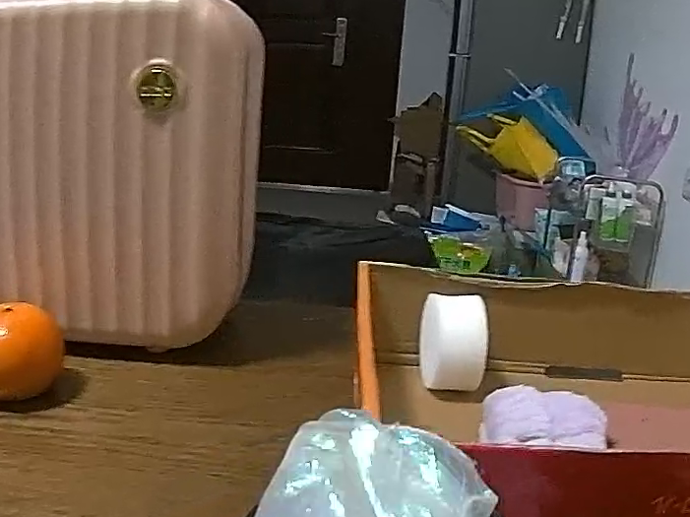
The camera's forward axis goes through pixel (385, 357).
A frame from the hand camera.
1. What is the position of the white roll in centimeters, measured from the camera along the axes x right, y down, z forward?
(4.7, 0.0, 44.2)
